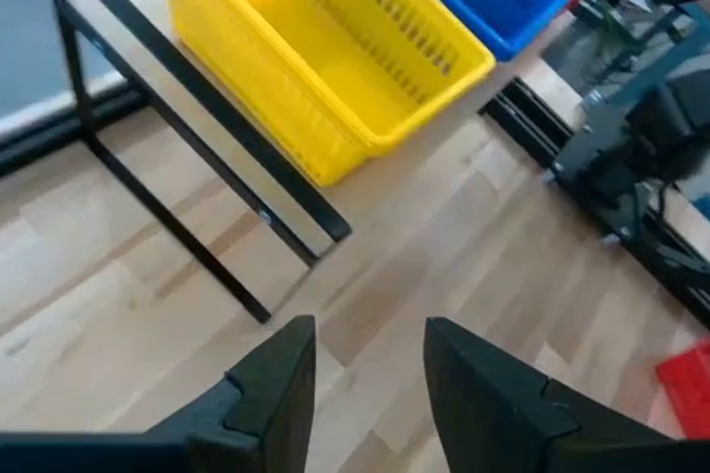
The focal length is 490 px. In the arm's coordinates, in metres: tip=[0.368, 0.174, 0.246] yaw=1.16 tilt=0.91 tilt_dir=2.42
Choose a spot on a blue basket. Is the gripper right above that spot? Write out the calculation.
Blue basket: pixel (505, 11)
Where the gripper would land: (209, 458)
Gap right in the image ≈ 0.170 m
Gap up in the image ≈ 0.322 m
Image right, in the arm's axes = (cos(yaw), sin(yaw)) = (cos(1.16), sin(1.16)) = (0.399, 0.917)
Image up, in the arm's axes = (-sin(yaw), cos(yaw)) = (-0.917, 0.399)
Move = gap right × image right + gap up × image up = 0.170 × (0.399, 0.917) + 0.322 × (-0.917, 0.399) = (-0.227, 0.284) m
New position = tip + move = (0.368, 0.174) + (-0.227, 0.284) = (0.141, 0.458) m
Distance to move = √((-0.227)² + 0.284²) = 0.364 m
Lined up (within 0.02 m)? 0.364 ≥ 0.02, so no
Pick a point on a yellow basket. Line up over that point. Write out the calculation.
Yellow basket: pixel (346, 57)
Where the gripper would land: (209, 458)
Gap right in the image ≈ 0.036 m
Gap up in the image ≈ 0.221 m
Image right, in the arm's axes = (cos(yaw), sin(yaw)) = (cos(1.16), sin(1.16)) = (0.399, 0.917)
Image up, in the arm's axes = (-sin(yaw), cos(yaw)) = (-0.917, 0.399)
Move = gap right × image right + gap up × image up = 0.036 × (0.399, 0.917) + 0.221 × (-0.917, 0.399) = (-0.188, 0.121) m
New position = tip + move = (0.368, 0.174) + (-0.188, 0.121) = (0.180, 0.295) m
Distance to move = √((-0.188)² + 0.121²) = 0.224 m
Lined up before moving (within 0.02 m)? 0.224 ≥ 0.02, so no
